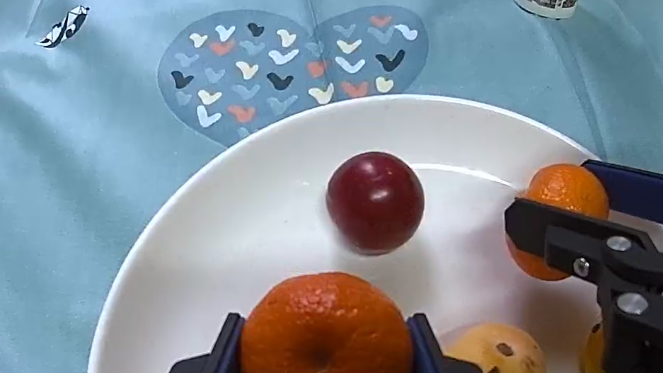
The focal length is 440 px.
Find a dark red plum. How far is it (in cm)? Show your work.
Pixel: (376, 202)
Opposite edges: (352, 156), (399, 246)
Apparent size = √((399 − 352)² + (246 − 156)²) = 102 px
Physical size ≈ 3.9 cm
Depth = focal length × physical size ÷ apparent size = 440 × 3.9 ÷ 102 = 16.8 cm
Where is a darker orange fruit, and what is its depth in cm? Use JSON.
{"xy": [327, 357], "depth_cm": 9.4}
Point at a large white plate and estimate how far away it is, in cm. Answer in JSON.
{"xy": [197, 216], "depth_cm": 16.6}
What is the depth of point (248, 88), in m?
0.238
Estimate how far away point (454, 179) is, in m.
0.192
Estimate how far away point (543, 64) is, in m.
0.247
